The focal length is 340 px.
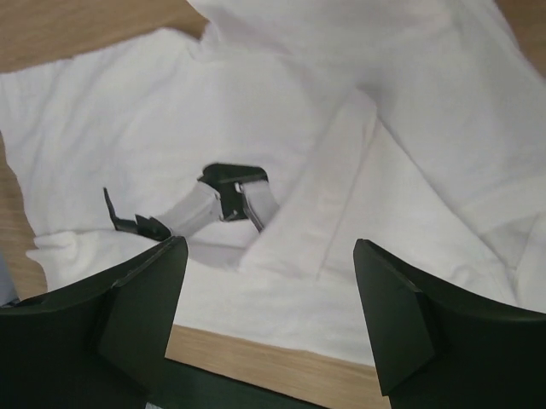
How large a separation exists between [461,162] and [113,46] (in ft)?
1.124

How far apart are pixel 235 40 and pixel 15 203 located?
1.576 feet

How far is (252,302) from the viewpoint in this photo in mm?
369

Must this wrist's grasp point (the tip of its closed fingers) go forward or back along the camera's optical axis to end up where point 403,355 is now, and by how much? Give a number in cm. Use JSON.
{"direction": "back", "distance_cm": 5.7}

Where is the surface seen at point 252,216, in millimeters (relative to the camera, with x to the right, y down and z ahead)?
(-22, 12, 331)

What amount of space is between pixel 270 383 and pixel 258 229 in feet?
0.670

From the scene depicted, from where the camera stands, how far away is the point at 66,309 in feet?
0.213

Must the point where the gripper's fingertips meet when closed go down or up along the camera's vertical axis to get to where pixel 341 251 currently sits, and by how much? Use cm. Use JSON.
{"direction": "down", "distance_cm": 2.5}

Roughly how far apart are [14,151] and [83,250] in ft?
0.582

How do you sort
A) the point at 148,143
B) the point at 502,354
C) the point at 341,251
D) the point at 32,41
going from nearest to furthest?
the point at 502,354
the point at 341,251
the point at 148,143
the point at 32,41

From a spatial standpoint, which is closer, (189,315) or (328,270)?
(328,270)

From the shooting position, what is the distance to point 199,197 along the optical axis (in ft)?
1.159

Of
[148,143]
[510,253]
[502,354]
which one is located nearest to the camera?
[502,354]

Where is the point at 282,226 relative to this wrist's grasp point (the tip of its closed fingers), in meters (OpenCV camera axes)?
(0.011, 0.003, 0.170)

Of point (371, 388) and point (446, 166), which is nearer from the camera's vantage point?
point (446, 166)

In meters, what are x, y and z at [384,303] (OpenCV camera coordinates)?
(0.036, 0.033, 0.109)

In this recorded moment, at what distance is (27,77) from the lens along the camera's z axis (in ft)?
1.372

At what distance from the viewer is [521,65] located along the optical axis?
0.203 metres

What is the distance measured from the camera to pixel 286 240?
322 mm

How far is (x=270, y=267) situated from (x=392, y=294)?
0.806 ft

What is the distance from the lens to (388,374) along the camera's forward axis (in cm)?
10.4

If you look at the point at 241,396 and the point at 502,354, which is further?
the point at 241,396

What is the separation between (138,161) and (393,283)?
34.3 centimetres

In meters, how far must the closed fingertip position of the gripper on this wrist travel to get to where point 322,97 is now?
0.158

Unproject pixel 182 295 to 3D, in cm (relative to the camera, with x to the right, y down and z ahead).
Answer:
(-11.6, 11.5, 41.8)

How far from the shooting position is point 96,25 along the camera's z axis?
342mm

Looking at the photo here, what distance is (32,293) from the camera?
609mm
